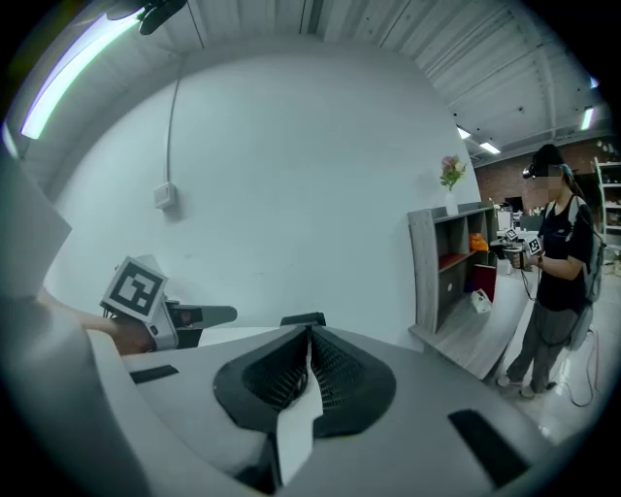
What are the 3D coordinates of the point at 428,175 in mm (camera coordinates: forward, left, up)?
(620, -642, 415)

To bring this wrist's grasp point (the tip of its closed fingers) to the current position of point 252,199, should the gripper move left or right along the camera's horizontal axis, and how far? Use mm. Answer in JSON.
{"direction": "left", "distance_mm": 203}

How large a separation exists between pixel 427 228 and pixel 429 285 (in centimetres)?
26.2

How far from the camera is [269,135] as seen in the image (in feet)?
1.598

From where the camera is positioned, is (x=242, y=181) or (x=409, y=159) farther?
(x=409, y=159)

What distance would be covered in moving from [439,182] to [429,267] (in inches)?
20.62

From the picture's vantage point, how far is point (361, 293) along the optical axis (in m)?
0.592

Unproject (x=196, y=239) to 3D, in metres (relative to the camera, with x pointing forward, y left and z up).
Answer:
(0.477, 0.433, 0.046)

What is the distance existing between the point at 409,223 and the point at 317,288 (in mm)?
515

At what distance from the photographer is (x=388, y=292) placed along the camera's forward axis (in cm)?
61.6

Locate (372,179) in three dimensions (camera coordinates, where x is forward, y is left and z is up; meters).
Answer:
(0.567, -0.265, 0.310)

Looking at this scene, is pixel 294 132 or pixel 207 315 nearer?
pixel 207 315

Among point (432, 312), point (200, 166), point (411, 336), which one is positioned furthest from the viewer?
point (411, 336)

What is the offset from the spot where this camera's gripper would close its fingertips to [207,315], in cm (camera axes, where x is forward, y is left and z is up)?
(7.0, 14.2, -4.0)

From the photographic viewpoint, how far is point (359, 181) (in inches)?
21.98

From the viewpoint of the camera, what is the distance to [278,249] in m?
0.529

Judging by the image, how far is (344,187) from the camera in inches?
21.69

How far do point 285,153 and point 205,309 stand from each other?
0.568 meters

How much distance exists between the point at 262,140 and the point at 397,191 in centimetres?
62.0

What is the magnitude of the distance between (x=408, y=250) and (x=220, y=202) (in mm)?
831

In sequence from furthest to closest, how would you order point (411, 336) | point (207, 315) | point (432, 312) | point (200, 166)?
point (411, 336), point (432, 312), point (200, 166), point (207, 315)

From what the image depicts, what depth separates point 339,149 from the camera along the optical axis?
535 mm

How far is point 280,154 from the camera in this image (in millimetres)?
502

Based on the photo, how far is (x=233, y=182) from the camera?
484 mm

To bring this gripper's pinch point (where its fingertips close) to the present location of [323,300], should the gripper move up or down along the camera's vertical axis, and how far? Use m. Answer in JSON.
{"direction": "down", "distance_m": 0.143}

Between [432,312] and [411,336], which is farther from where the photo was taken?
[411,336]

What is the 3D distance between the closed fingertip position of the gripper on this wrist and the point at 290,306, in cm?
47.6
